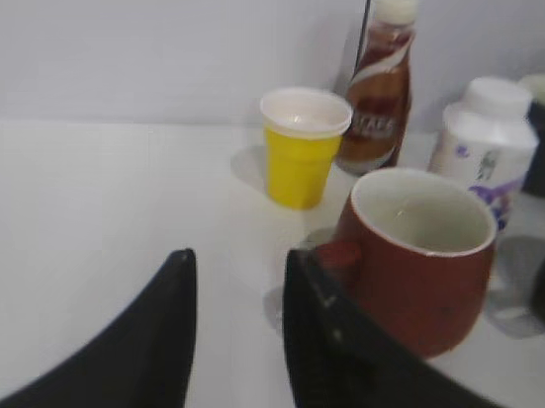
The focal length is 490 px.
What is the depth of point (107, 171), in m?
0.44
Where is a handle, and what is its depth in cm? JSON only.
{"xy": [339, 257], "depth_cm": 26.3}
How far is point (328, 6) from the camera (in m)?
0.45
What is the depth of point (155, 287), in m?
0.10
